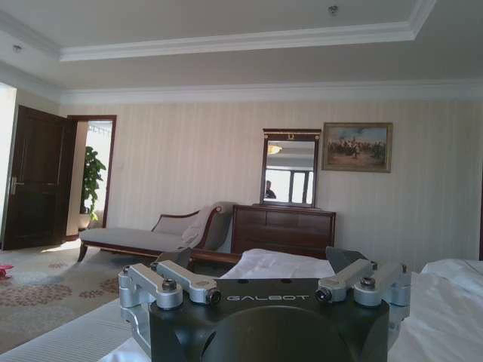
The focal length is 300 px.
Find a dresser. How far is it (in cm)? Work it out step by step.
Position in the image: (284, 230)
Opposite edges: (232, 228), (333, 233)
Apparent span = sqrt((333 - 232)^2 + (233 - 228)^2) = 101 px
Real span ≈ 112.1 cm
Distance = focal length * real span / apparent span = 300 * 112.1 / 101 = 333.0 cm
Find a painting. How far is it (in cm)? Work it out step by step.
Position in the image: (356, 147)
Opposite edges: (323, 145), (391, 147)
Apparent span = sqrt((391 - 323)^2 + (147 - 145)^2) = 68 px
Real span ≈ 78.5 cm
Distance = focal length * real span / apparent span = 300 * 78.5 / 68 = 346.3 cm
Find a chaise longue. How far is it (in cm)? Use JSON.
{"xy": [152, 234], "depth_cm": 384.1}
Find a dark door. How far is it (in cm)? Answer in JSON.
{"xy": [33, 176], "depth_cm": 422.7}
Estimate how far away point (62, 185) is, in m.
4.589
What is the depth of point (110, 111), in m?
4.540
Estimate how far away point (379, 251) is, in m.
3.464
